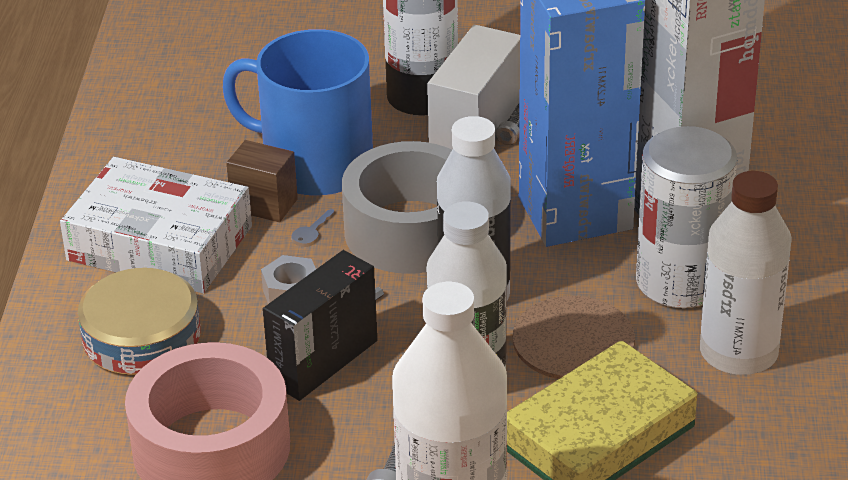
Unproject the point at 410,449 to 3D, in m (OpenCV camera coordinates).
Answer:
(-0.008, 0.127, 1.277)

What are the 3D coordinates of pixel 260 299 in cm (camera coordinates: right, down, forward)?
(-12.0, 4.4, 155.7)

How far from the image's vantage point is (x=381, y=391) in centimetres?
147.7

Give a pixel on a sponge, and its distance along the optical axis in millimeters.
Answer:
(601, 418), 1405 millimeters

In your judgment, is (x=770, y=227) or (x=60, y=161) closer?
(x=770, y=227)

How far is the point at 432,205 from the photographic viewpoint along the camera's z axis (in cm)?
164.1

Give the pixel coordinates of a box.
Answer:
(579, 115)

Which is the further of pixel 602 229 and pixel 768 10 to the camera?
pixel 768 10

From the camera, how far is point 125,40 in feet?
6.01

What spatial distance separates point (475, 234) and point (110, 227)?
12.52 inches

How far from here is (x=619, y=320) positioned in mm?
1524

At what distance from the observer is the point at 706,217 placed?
1483mm

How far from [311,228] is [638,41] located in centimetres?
29.5

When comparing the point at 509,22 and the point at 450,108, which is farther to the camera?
the point at 509,22

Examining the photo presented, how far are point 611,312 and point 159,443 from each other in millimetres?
355

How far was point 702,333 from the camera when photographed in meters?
1.49

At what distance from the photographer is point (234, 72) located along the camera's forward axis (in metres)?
1.66

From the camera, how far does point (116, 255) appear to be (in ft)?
5.16

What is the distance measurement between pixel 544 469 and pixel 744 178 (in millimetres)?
237
